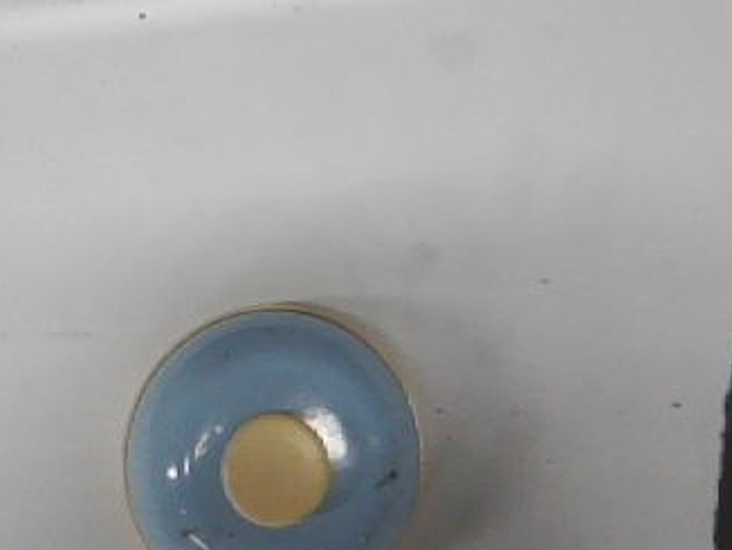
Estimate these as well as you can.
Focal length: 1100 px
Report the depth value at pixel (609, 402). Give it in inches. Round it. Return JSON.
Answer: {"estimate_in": 10}
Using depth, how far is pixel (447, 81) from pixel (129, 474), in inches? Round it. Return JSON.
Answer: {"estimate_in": 5}
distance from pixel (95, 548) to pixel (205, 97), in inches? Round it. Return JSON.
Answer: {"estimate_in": 4}
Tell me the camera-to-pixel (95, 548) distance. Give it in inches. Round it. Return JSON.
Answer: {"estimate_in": 10}
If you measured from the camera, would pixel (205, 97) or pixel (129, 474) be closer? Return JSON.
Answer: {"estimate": "pixel (129, 474)"}
